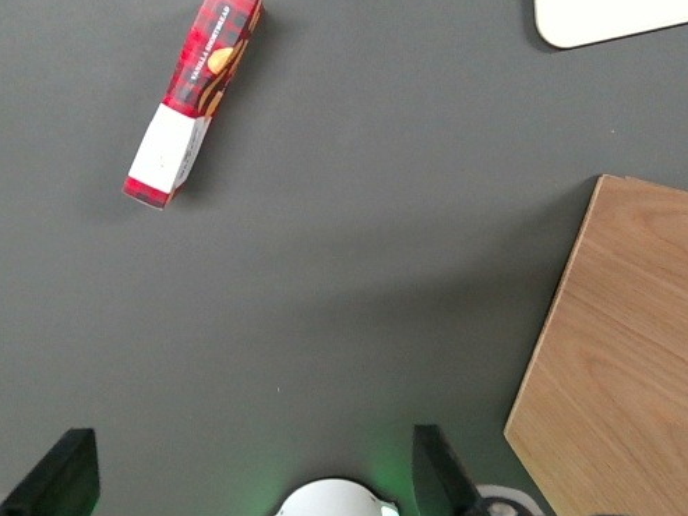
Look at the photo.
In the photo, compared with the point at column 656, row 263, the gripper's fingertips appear lower.
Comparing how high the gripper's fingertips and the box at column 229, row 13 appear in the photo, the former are lower.
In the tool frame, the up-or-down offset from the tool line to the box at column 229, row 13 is 21 centimeters up.
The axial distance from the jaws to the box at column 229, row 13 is 34 centimeters.
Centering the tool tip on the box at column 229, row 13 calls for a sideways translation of 4 centimeters to the left.
